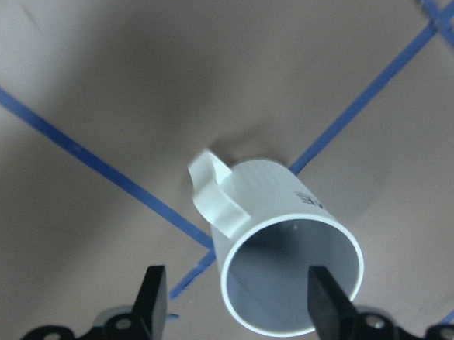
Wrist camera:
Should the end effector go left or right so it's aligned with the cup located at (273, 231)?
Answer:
right
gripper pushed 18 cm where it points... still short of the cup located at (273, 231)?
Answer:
no
